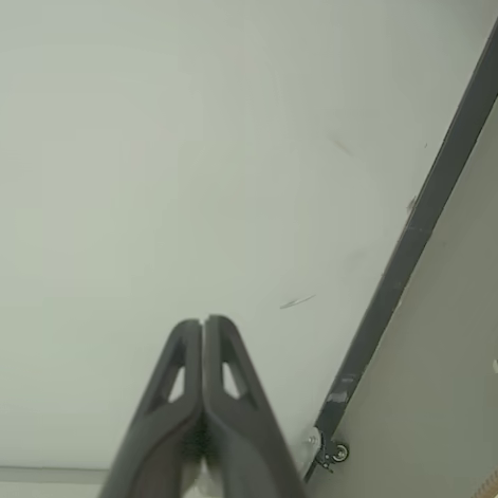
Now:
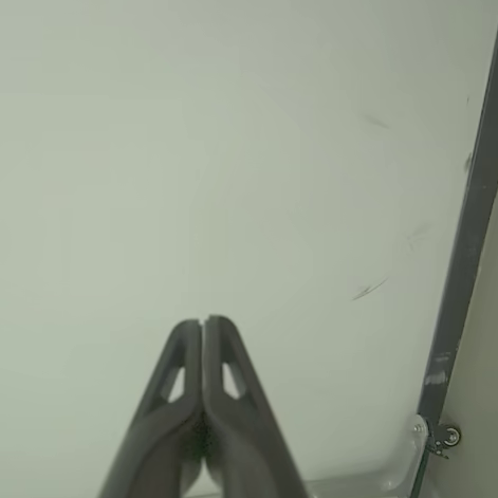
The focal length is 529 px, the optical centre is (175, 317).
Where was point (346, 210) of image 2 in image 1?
[293, 222]
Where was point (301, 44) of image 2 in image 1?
[290, 50]
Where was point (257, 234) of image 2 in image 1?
[206, 224]
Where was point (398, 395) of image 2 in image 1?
[299, 407]
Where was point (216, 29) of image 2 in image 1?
[214, 10]
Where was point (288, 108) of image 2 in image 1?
[263, 108]
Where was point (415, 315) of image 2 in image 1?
[332, 335]
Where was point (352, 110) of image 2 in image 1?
[322, 127]
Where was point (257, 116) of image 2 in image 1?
[233, 109]
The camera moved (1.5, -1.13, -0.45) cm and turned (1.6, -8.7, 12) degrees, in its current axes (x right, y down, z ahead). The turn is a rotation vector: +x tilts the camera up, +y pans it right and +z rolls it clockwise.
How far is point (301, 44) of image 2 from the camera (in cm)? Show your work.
Match in image 1: (290, 50)
Lens distortion: small
Without the rotation = (290, 50) rotated by (-1.6, 8.7, -12) degrees = (315, 32)
Parallax in x = 315 - 301 = 14 px
Pixels from centre = 315 - 175 = 140 px
Depth = (focal length × move right - pixels from centre × move ahead) / parallax = (529 × 1.5 - 140 × (-0.45)) / 14 = (793.5 - (-63)) / 14 = 856.5 / 14 = 61.2 cm
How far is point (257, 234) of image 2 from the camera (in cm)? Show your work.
Match in image 1: (206, 224)
Lens distortion: small
Without the rotation = (206, 224) rotated by (-1.6, 8.7, -12) degrees = (268, 225)
Parallax in x = 268 - 257 = 11 px
Pixels from centre = 268 - 175 = 93 px
Depth = (focal length × move right - pixels from centre × move ahead) / parallax = (529 × 1.5 - 93 × (-0.45)) / 11 = (793.5 - (-41.85)) / 11 = 835.35 / 11 = 75.9 cm
